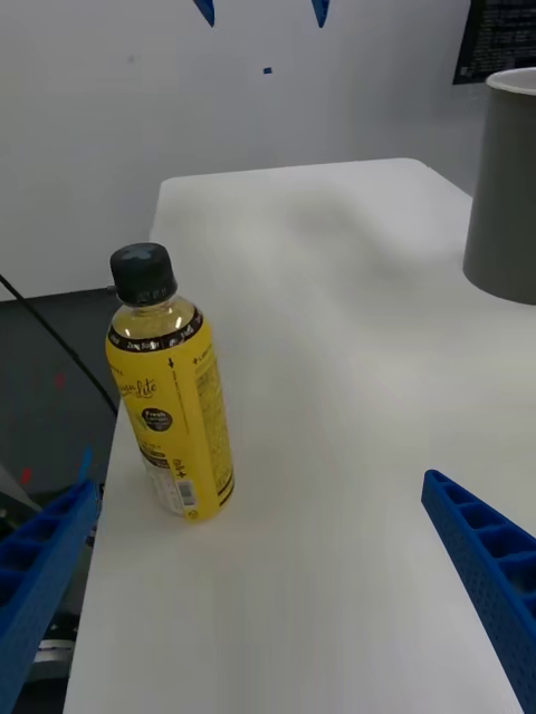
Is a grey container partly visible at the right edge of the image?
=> Yes, a grey container is partly visible at the right edge.
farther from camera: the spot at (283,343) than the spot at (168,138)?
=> no
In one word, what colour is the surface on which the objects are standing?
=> White
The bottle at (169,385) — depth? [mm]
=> about 240 millimetres
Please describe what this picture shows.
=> A yellow-labelled bottle with a black cap stands on a white surface between blue gripper fingers, with a grey container partly visible at the right.
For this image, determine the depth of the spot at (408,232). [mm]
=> about 714 millimetres
